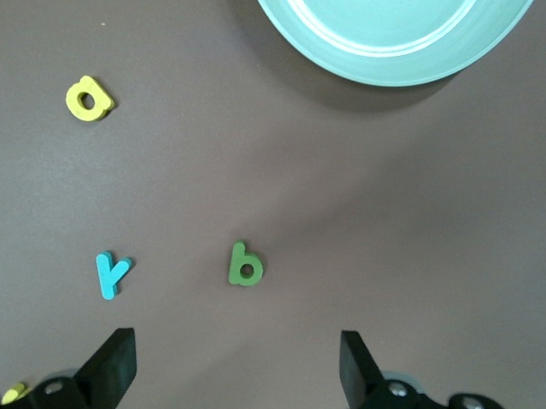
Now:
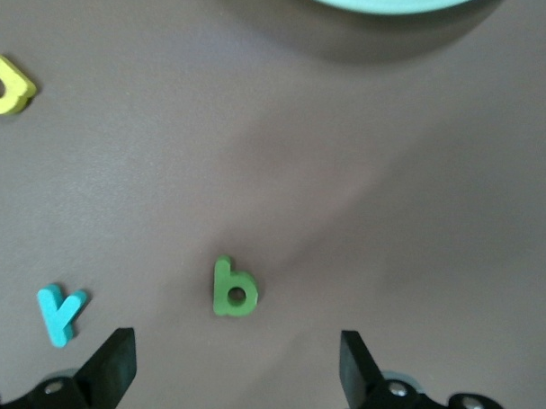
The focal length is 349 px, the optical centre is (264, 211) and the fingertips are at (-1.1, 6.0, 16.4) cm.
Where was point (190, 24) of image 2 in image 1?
[232, 70]
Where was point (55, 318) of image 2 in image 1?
[107, 277]
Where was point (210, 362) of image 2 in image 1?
[221, 320]
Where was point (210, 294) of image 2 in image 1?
[226, 267]
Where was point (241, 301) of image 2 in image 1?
[250, 274]
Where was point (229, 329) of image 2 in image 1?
[239, 295]
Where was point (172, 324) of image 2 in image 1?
[194, 289]
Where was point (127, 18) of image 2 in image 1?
[188, 61]
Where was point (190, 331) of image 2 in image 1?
[208, 295]
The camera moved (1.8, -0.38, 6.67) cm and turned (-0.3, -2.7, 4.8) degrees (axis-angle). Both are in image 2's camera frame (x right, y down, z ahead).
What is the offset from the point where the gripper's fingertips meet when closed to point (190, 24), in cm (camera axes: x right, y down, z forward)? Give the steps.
In image 1: (232, 70)
Lens distortion: small
Corrected for the turn = (232, 70) rotated by (0.3, 2.7, -4.8) degrees = (237, 71)
Shift in x = 237 - 190 = 47 px
Pixels from centre = 237 - 264 = -27 px
Depth = (focal length * move right - pixels from centre * move ahead) / shift = (349 * 1.8 - (-27) * 6.67) / 47 = (628.2 - (-180.09)) / 47 = 808.29 / 47 = 17.2 cm
Right of the camera = (x - centre x) * depth / focal length = (190 - 264) * 17.2 / 349 = -3.6 cm
Down from the camera = (y - centre y) * depth / focal length = (24 - 211) * 17.2 / 349 = -9.2 cm
Offset = (right, down, depth) - fingertips = (-3.6, -9.2, 17.2) - (-1.1, 6.0, 16.4) = (-2.5, -15.2, 0.8) cm
Between the fingers? no
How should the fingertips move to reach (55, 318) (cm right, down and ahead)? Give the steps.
In image 1: (107, 277)
Lens distortion: small
Corrected for the turn = (107, 277) rotated by (0.3, 2.7, -4.8) degrees = (132, 286)
Shift in x = 132 - 55 = 77 px
Pixels from centre = 132 - 264 = -132 px
Depth = (focal length * move right - pixels from centre * move ahead) / shift = (349 * 1.8 - (-132) * 6.67) / 77 = (628.2 - (-880.44)) / 77 = 1508.64 / 77 = 19.6 cm
Right of the camera ≈ -11.9 cm
Down from the camera ≈ 6.1 cm
Offset = (right, down, depth) - fingertips = (-11.9, 6.1, 19.6) - (-1.1, 6.0, 16.4) = (-10.8, 0.1, 3.2) cm
Between the fingers? no
